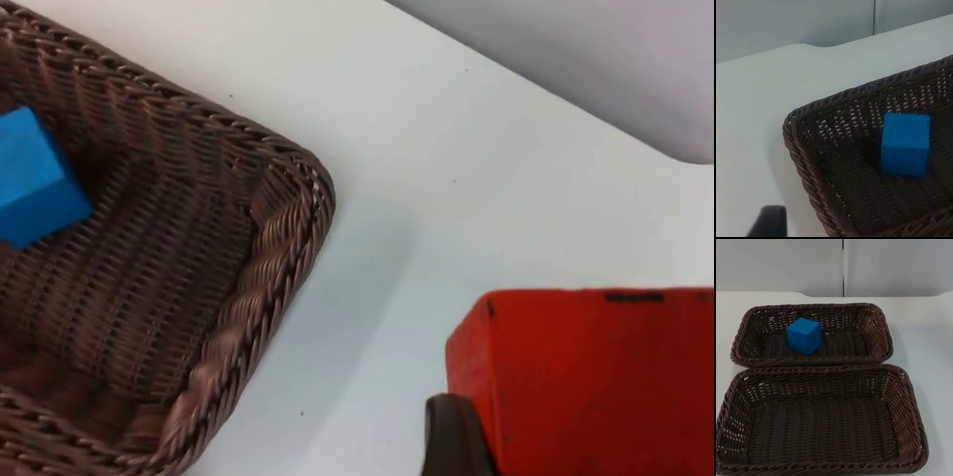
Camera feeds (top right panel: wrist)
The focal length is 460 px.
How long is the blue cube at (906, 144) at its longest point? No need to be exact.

7 cm.

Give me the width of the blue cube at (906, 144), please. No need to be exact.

5 cm.

